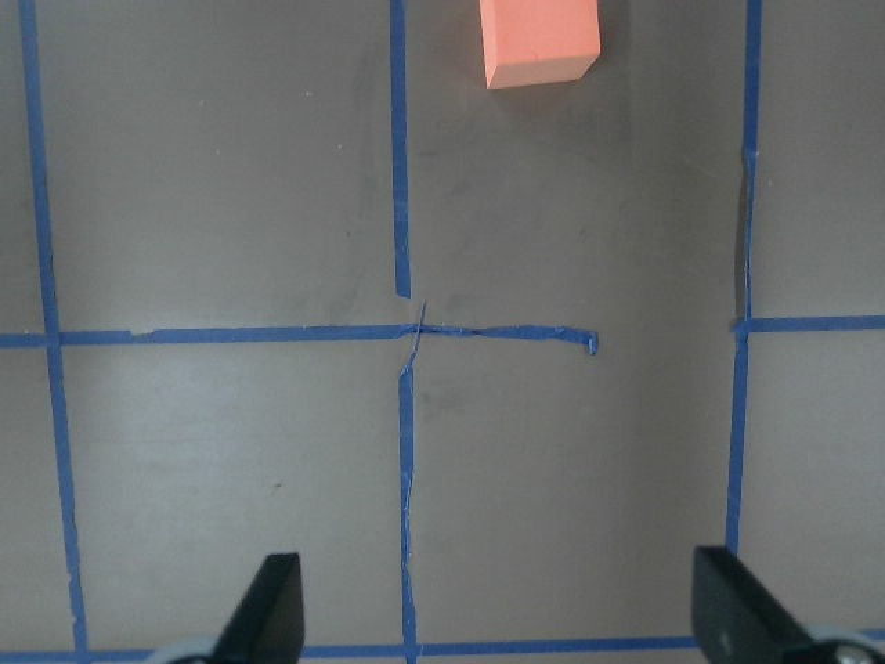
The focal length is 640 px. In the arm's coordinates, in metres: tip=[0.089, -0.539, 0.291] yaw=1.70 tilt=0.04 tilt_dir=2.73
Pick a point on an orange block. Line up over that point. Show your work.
Orange block: at (535, 40)
Where the gripper would land: (456, 388)
Error right in the image ≈ 0.048 m
Error up in the image ≈ 0.211 m
Image right, in the arm's axes = (cos(yaw), sin(yaw)) = (cos(1.70), sin(1.70)) = (-0.129, 0.992)
Image up, in the arm's axes = (-sin(yaw), cos(yaw)) = (-0.992, -0.129)
Move = error right * image right + error up * image up = 0.048 * (-0.129, 0.992) + 0.211 * (-0.992, -0.129) = (-0.216, 0.020) m
Goal = tip + move = (0.089, -0.539) + (-0.216, 0.020) = (-0.127, -0.519) m
Distance to move = sqrt((-0.216)^2 + 0.020^2) = 0.217 m
Lined up before the move (within 0.02 m)? 0.217 >= 0.02, so no
